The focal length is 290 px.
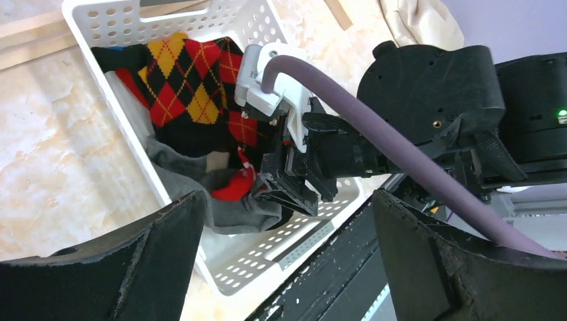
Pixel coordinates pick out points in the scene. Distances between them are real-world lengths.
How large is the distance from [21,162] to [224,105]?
7.58 inches

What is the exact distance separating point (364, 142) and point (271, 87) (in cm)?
9.0

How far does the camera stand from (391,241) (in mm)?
121

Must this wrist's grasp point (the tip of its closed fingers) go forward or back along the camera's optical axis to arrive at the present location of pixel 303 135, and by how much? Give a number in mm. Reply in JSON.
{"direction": "forward", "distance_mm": 77}

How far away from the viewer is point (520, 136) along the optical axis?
0.178m

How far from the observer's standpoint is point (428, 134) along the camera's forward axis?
5.67 inches

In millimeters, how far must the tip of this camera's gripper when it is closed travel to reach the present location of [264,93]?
74

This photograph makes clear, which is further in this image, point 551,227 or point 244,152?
point 551,227

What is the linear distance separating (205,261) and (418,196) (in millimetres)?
382

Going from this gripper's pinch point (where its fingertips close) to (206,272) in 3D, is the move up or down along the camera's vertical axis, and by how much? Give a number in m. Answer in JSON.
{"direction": "down", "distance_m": 0.077}

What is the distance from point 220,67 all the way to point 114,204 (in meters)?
0.181

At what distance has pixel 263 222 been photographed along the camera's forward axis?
338 mm

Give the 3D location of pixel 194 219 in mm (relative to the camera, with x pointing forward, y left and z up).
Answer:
(130, 42, -26)

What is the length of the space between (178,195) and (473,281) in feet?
0.803

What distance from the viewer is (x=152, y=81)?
27.3 cm

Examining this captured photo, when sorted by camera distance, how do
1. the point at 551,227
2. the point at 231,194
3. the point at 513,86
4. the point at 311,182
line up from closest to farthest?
the point at 513,86 < the point at 311,182 < the point at 231,194 < the point at 551,227

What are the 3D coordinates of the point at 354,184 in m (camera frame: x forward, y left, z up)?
(0.363, -0.084, -0.031)

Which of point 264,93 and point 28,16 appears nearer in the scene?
point 264,93

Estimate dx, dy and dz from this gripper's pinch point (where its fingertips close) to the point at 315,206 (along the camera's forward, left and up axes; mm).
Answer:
(139, -28, -26)

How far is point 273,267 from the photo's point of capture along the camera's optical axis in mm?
272

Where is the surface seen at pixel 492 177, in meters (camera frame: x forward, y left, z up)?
(0.187, -0.134, -0.011)

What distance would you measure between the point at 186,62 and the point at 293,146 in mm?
146

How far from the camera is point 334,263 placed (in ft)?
1.350

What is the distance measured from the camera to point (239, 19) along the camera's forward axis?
366 millimetres

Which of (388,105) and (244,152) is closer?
(388,105)

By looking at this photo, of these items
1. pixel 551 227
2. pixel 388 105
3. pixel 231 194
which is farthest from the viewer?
pixel 551 227

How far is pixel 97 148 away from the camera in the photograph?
0.292 metres
